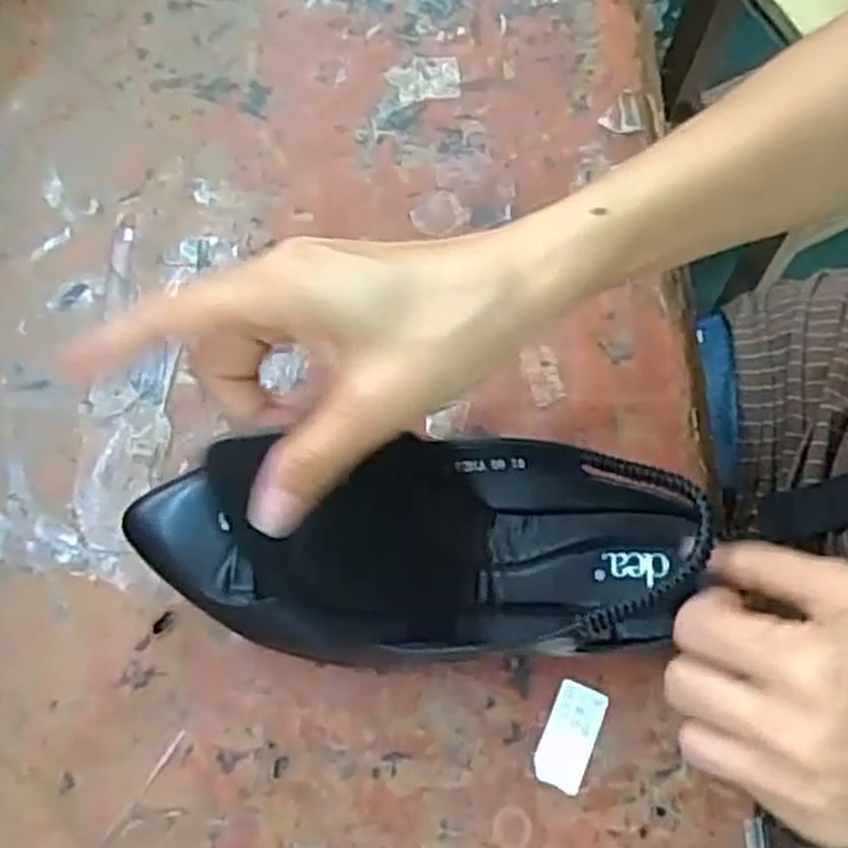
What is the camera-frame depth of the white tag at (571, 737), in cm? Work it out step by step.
Edges: (589, 687), (550, 788)
Actual span across the line of sight ≈ 4.4 cm
Apparent span = √((589 − 550)² + (788 − 687)²) = 108 px
Focal length ≈ 870 px
Distance from the camera = focal length × actual span ÷ apparent span = 870 × 4.4 ÷ 108 = 35.4 cm
